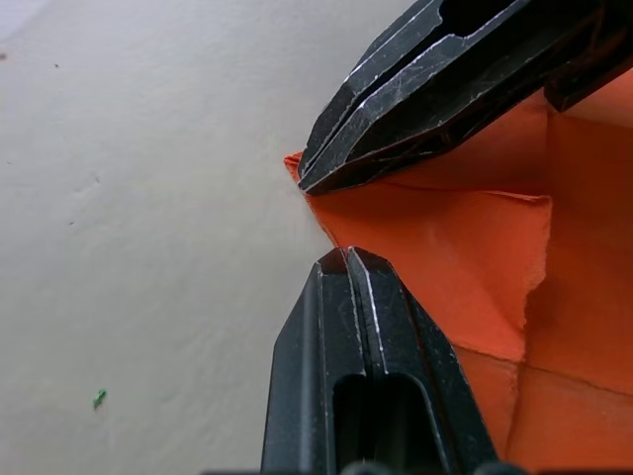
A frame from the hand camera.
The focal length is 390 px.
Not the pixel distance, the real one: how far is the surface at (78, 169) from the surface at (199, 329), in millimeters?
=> 64 millimeters
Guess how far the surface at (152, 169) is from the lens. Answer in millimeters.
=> 116 millimeters
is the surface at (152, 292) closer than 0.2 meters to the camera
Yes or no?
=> Yes
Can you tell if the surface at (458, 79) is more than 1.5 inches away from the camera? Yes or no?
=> Yes
